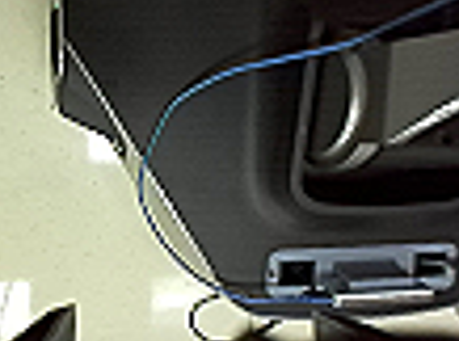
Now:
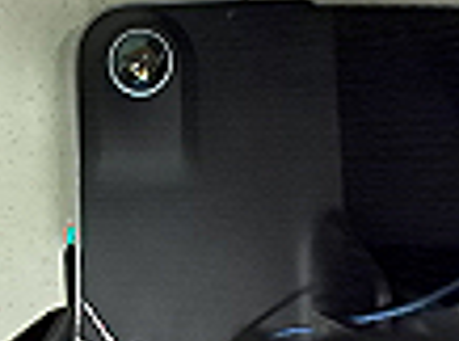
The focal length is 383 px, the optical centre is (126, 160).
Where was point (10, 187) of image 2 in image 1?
[1, 19]
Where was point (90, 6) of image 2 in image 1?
out of view
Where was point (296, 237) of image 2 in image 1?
[250, 4]
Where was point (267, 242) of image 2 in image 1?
[224, 6]
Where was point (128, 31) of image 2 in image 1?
out of view
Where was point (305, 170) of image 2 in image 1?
out of view
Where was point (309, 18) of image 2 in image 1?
out of view
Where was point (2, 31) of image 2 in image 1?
out of view
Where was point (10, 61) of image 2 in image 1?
out of view
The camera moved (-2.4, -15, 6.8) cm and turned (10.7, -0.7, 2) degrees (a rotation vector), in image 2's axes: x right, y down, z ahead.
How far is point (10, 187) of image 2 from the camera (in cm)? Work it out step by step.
Match in image 1: (1, 19)
Lens distortion: small
Corrected for the turn = (1, 19) rotated by (-10.7, 0.7, -2) degrees = (9, 100)
Shift in y = 100 - 187 = -87 px
Pixels from centre = 100 - 160 = -60 px
Depth = (focal length · move down - pixels from centre · move ahead) / shift = (383 · (-15) - (-60) · 6.8) / (-87) = (-5745 - (-408)) / (-87) = -5337 / (-87) = 61.3 cm
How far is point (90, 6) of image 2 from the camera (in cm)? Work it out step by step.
Match in image 1: out of view, so can't triangulate
Depth by eye ≈ 60.2 cm
